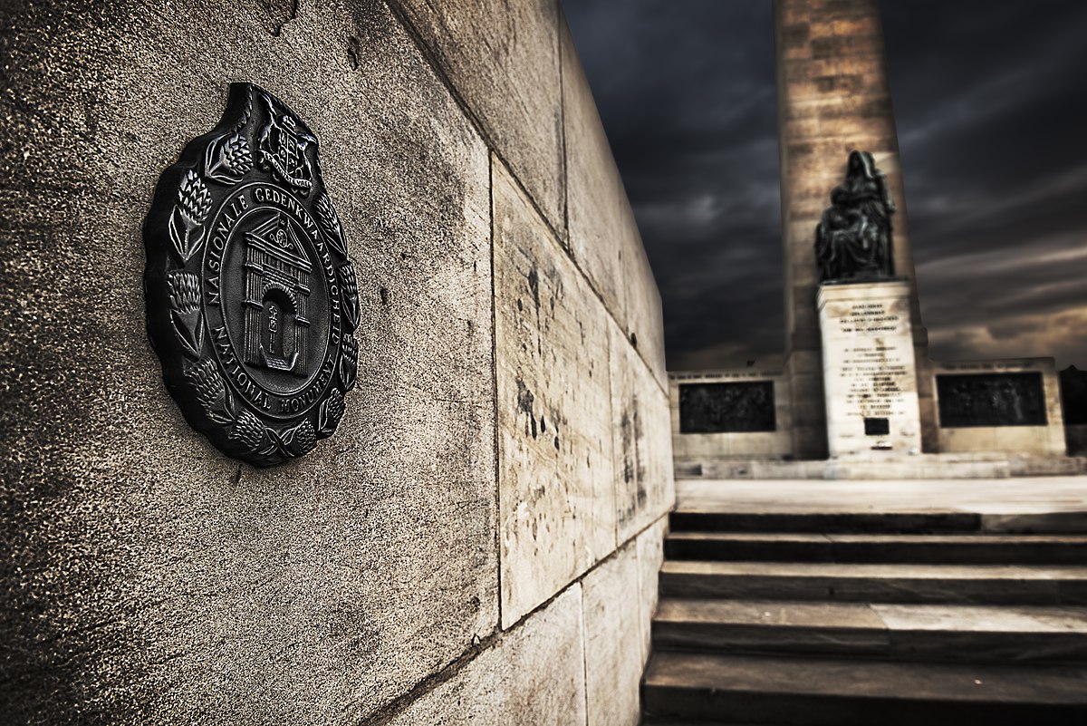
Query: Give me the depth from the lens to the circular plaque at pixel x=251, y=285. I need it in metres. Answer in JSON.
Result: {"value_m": 1.008}
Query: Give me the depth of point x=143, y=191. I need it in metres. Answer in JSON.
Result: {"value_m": 0.939}
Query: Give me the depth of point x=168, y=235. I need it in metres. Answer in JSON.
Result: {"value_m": 0.930}
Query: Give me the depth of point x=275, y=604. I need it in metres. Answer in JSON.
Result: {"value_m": 1.062}
